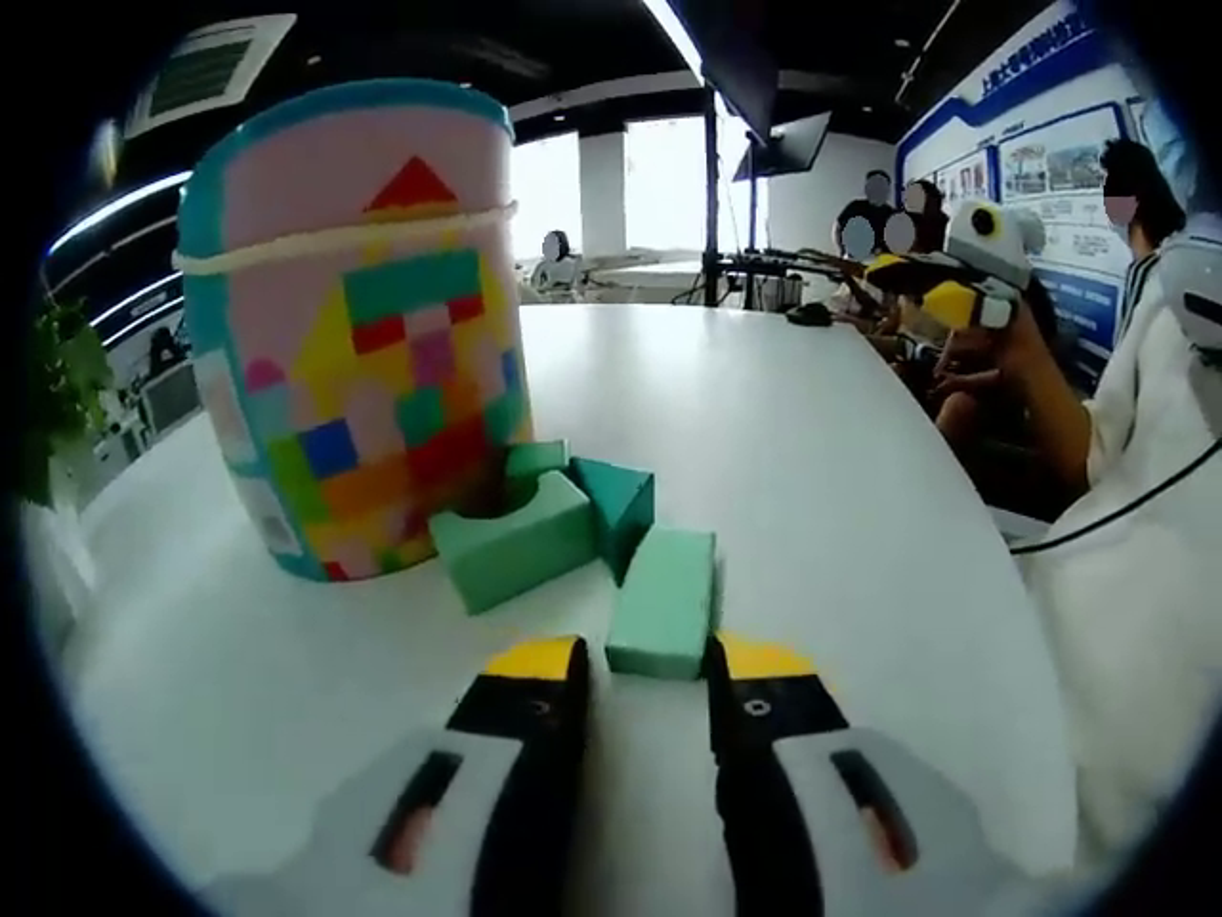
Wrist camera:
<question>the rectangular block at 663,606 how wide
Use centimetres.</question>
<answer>3.1 centimetres</answer>
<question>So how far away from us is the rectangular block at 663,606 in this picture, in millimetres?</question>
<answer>124 millimetres</answer>
